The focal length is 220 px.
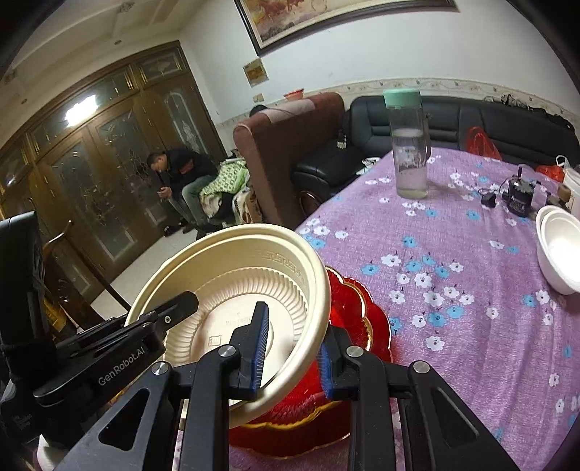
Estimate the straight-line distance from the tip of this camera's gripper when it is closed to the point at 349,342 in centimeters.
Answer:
5.1

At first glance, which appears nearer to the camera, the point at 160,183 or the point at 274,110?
the point at 274,110

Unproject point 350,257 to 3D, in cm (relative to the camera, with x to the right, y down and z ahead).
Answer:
(9.2, 1.1, 31.1)

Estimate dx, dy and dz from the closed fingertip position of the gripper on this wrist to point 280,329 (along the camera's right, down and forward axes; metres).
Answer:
(-0.005, 0.017, 0.015)

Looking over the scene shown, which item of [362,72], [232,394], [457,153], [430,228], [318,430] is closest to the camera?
[232,394]

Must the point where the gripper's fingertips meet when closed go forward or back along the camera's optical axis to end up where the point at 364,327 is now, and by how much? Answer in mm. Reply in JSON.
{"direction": "forward", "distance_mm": 24}

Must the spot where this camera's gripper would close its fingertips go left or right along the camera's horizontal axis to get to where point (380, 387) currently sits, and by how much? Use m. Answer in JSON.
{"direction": "right", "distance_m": 0.029}

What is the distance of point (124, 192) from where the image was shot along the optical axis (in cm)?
218.4

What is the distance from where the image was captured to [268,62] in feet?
5.394

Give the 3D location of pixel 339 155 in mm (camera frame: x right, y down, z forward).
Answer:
(343, -611, 1328)

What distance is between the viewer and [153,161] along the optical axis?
72.88 inches

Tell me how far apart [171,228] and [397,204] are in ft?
9.369

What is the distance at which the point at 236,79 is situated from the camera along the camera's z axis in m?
2.043

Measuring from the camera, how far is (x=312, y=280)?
0.112 metres

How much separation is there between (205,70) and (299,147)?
90.83 inches

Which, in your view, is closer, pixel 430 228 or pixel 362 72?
pixel 430 228

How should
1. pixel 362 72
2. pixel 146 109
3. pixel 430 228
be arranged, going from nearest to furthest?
1. pixel 430 228
2. pixel 362 72
3. pixel 146 109

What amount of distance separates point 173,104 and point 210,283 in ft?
10.656

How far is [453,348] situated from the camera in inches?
6.42

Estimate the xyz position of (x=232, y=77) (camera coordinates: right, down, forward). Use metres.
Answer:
(-0.662, -2.100, 2.043)

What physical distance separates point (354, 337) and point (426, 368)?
9.5 cm

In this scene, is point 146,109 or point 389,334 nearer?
point 389,334

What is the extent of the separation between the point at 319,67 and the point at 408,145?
1779 mm

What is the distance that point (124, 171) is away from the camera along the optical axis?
2.106m

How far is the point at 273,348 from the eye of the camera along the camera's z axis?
0.137 meters

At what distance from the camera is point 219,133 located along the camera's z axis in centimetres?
290.2

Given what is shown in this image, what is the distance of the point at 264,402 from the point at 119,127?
3.145 m
